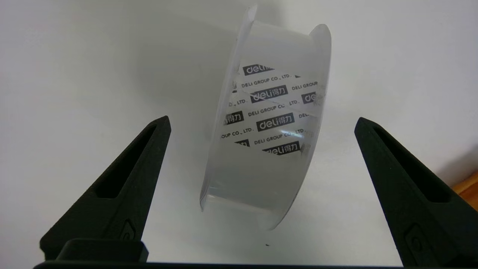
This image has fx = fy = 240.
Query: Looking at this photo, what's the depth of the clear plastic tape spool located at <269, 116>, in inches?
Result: From the lens, the clear plastic tape spool located at <269, 116> is about 3.4 inches away.
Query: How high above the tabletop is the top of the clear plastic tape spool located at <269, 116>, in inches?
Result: The top of the clear plastic tape spool located at <269, 116> is 3.9 inches above the tabletop.
